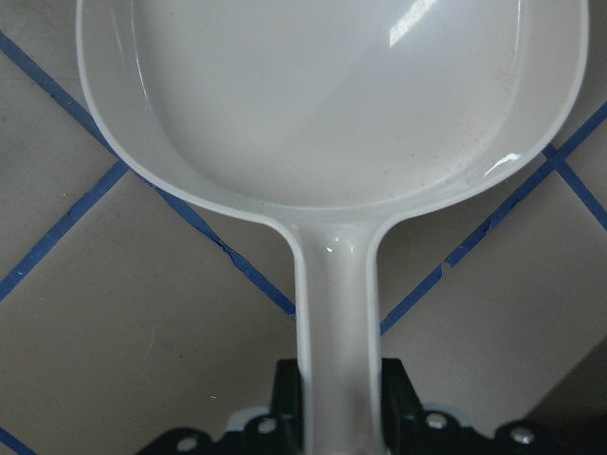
> How much distance separates the camera from the surface at (x=492, y=257)?
That's 14.3 inches.
> Along the viewing direction, how far away is the surface at (x=516, y=346)?
The surface at (x=516, y=346) sits about 14.9 inches away.
> So how far away from us is the surface at (x=490, y=344) in this picture?
It's about 14.8 inches away.
